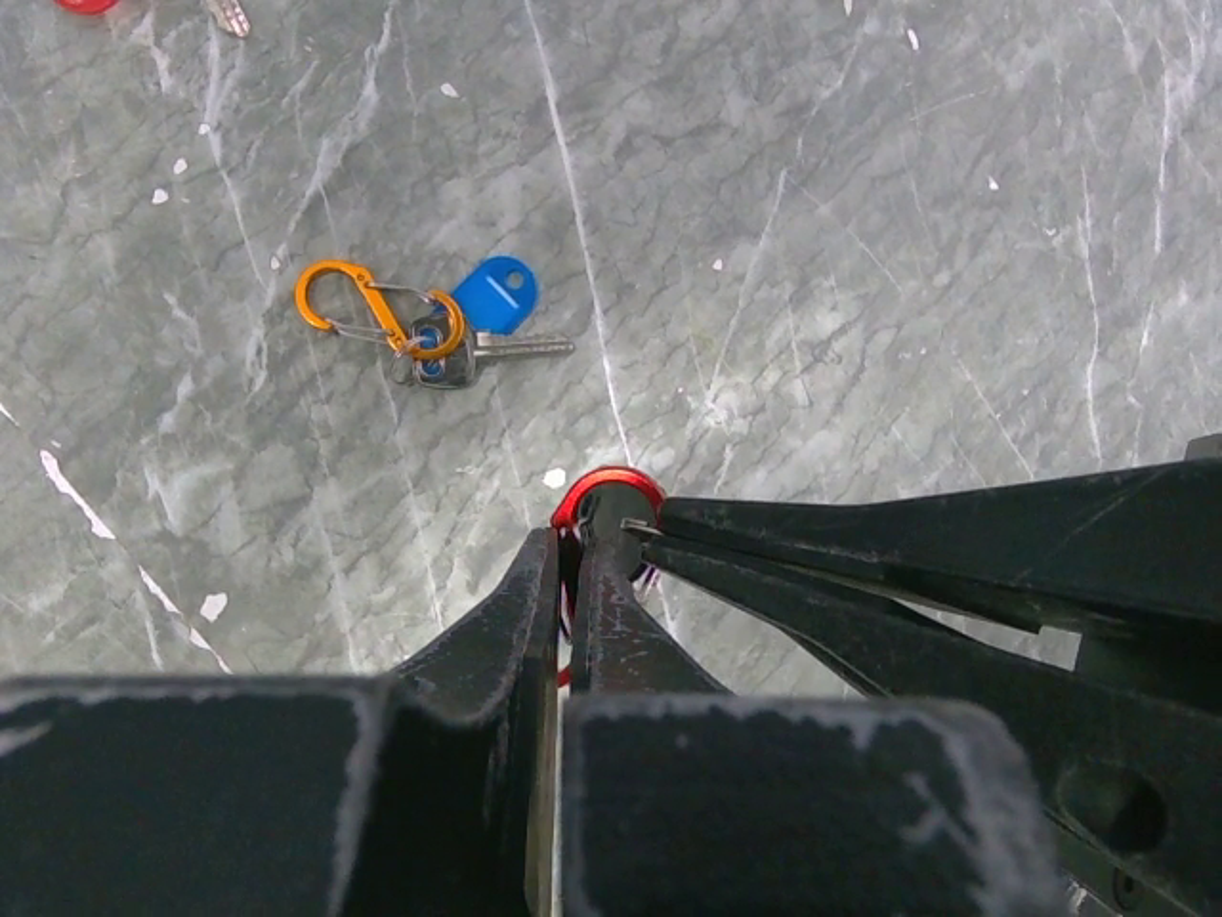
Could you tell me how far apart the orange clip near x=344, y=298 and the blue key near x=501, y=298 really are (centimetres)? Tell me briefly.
Straight line: 4.9 centimetres.
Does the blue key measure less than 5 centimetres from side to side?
Yes
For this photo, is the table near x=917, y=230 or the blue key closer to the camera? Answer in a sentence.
The blue key is the nearer one.
